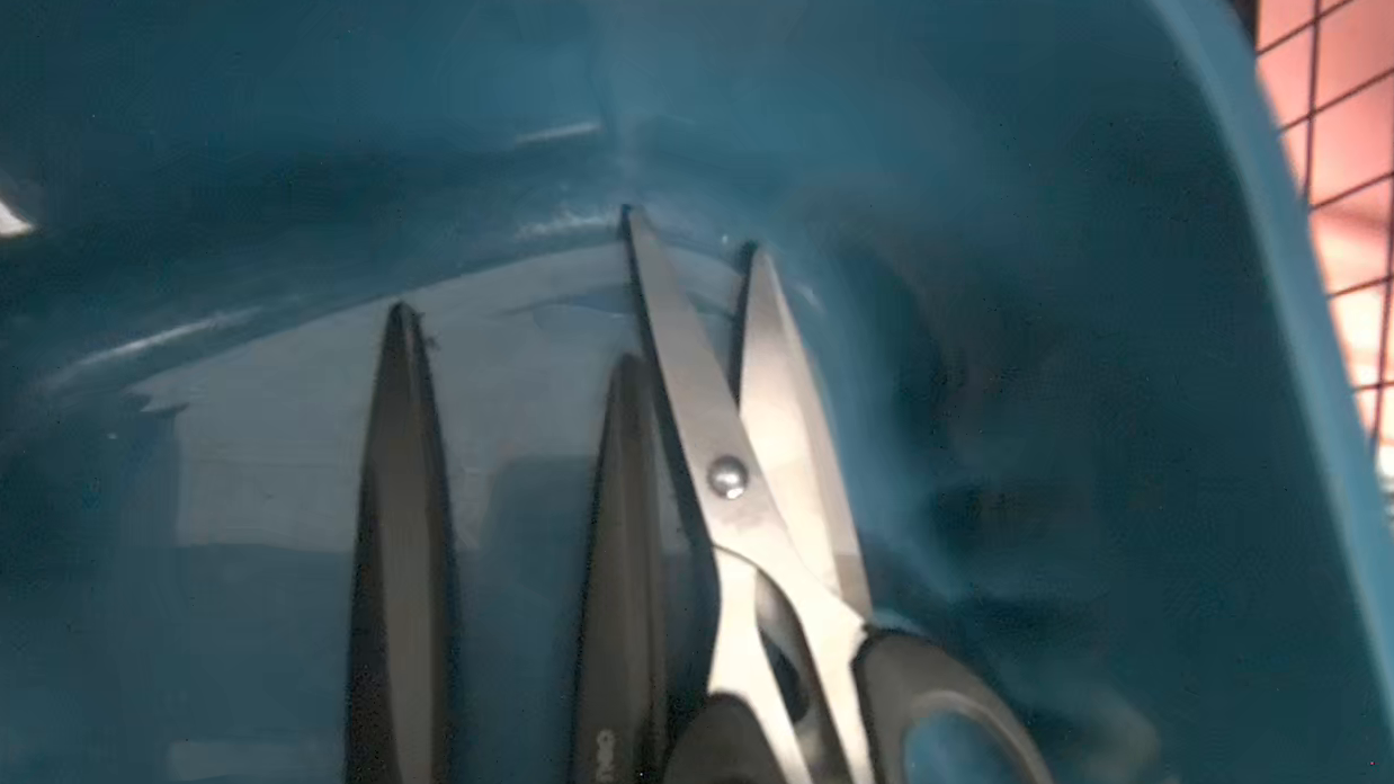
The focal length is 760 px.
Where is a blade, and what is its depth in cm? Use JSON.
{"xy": [780, 404], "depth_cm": 11.2}
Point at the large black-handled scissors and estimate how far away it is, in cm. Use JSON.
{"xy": [811, 757], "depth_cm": 10.5}
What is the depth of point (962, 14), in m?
0.074
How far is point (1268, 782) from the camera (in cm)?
7.7
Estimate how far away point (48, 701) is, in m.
0.100
